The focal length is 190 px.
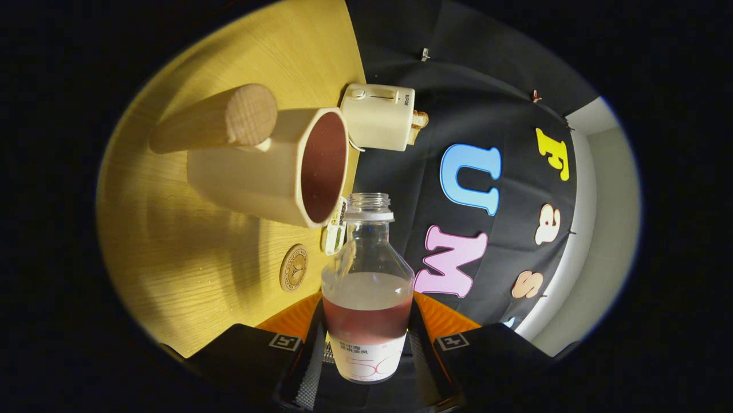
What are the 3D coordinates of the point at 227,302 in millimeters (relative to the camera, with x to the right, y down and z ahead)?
(-142, 99, 123)

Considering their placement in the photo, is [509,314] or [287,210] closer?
[287,210]

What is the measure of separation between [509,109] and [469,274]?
1.049 m

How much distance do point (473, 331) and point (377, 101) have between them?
41.8 cm

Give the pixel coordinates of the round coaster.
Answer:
(293,267)

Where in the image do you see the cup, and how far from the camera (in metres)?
(275, 166), 0.069 metres

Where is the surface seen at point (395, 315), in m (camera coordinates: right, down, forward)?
(0.015, 0.070, 0.097)

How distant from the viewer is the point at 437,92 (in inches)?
27.75

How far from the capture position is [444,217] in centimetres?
71.8

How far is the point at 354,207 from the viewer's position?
11.1 cm

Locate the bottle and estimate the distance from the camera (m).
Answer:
(367, 287), 0.097 m

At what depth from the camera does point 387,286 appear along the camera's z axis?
98 millimetres

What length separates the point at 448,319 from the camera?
0.088 m

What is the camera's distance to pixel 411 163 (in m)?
0.723

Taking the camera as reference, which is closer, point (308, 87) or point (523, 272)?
point (308, 87)

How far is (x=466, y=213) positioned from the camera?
2.332 feet

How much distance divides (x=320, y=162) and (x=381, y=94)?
0.309 m

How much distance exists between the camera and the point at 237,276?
0.474ft

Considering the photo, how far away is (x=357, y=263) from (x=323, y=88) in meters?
0.340
